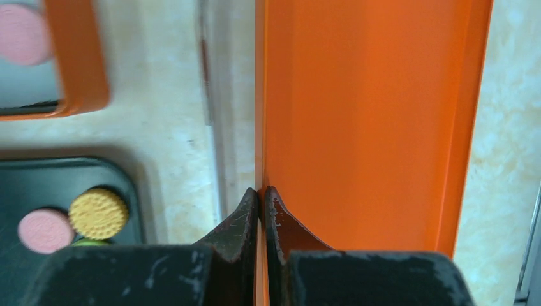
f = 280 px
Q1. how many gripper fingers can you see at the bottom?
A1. There are two gripper fingers.

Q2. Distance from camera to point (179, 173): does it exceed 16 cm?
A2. yep

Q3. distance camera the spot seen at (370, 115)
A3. ~19.9 cm

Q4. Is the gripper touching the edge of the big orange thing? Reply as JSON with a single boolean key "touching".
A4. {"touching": true}

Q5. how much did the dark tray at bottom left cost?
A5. Can't tell from the photo.

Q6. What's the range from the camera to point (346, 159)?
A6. ~19.5 cm

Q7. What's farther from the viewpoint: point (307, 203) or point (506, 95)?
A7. point (506, 95)

